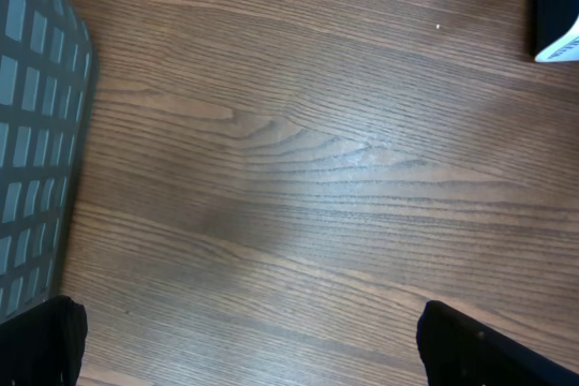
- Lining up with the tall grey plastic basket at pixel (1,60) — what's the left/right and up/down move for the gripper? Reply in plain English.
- Shift it 5.3 inches left and 2.2 inches up.
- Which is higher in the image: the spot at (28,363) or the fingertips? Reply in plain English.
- The fingertips are higher in the image.
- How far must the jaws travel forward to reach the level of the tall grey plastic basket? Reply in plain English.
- About 5.2 inches.
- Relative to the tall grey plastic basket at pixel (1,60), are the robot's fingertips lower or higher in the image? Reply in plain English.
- The robot's fingertips are lower in the image.
